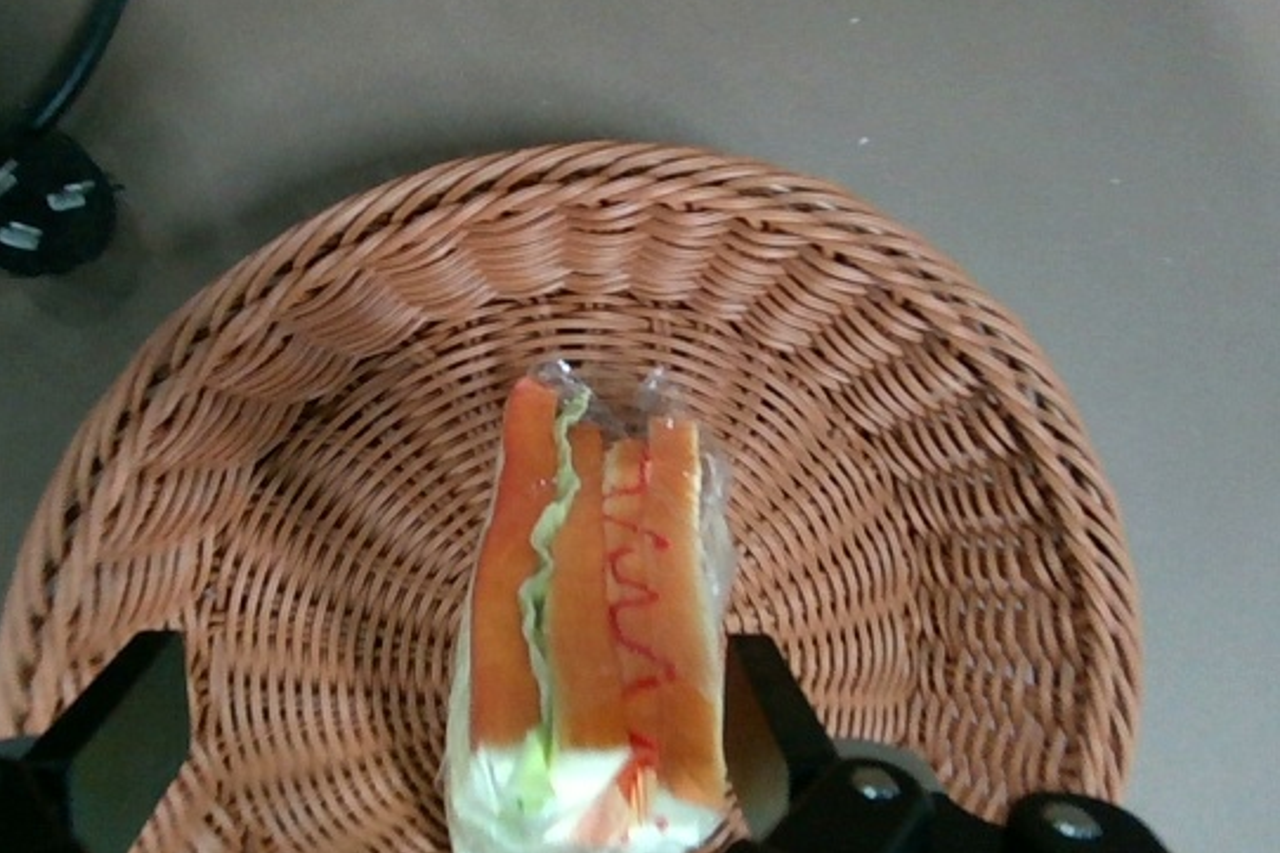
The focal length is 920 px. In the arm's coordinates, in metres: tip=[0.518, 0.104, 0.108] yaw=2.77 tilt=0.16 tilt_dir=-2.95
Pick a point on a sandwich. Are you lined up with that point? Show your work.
Sandwich: at (593, 629)
Spot straight below the gripper: (454, 601)
Offset right in the image ≈ 0.026 m
Offset up in the image ≈ 0.000 m
Image right, in the arm's axes = (cos(yaw), sin(yaw)) = (cos(2.77), sin(2.77)) = (-0.932, 0.363)
Image up, in the arm's axes = (-sin(yaw), cos(yaw)) = (-0.363, -0.932)
Move = offset right · image right + offset up · image up = 0.026 · (-0.932, 0.363) + 0.000 · (-0.363, -0.932) = (-0.024, 0.009) m
Goal = tip + move = (0.518, 0.104) + (-0.024, 0.009) = (0.494, 0.113) m
Distance to move = √((-0.024)² + 0.009²) = 0.026 m
Lined up (within 0.02 m)? 0.026 ≥ 0.02, so no
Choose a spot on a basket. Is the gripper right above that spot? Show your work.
Basket: at (242, 393)
Spot straight below the gripper: (454, 601)
Offset right in the image ≈ -0.048 m
Offset up in the image ≈ 0.039 m
Image right, in the arm's axes = (cos(yaw), sin(yaw)) = (cos(2.77), sin(2.77)) = (-0.932, 0.363)
Image up, in the arm's axes = (-sin(yaw), cos(yaw)) = (-0.363, -0.932)
Move = offset right · image right + offset up · image up = -0.048 · (-0.932, 0.363) + 0.039 · (-0.363, -0.932) = (0.031, -0.054) m
Goal = tip + move = (0.518, 0.104) + (0.031, -0.054) = (0.549, 0.050) m
Distance to move = √(0.031² + (-0.054)²) = 0.062 m
Lined up (within 0.02 m)? 0.062 ≥ 0.02, so no
